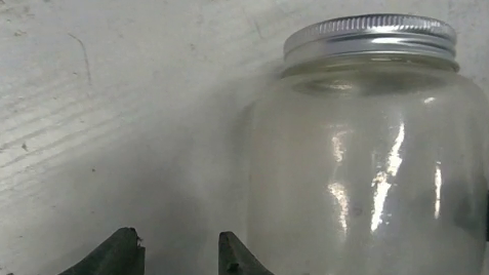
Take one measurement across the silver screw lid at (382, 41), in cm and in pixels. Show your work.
Real size ≈ 4.9 cm
Opposite edges: (286, 41), (455, 41)
Size in pixels = 455 - 286 = 169 px
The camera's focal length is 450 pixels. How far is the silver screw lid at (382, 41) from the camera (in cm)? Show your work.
Distance = focal length * real size / size in pixels = 450 * 4.9 / 169 = 13.0 cm
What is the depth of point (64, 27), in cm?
15.7
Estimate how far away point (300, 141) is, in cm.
15.0
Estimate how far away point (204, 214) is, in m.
0.172
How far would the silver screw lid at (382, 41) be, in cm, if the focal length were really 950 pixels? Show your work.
Distance = focal length * real size / size in pixels = 950 * 4.9 / 169 = 27.5 cm
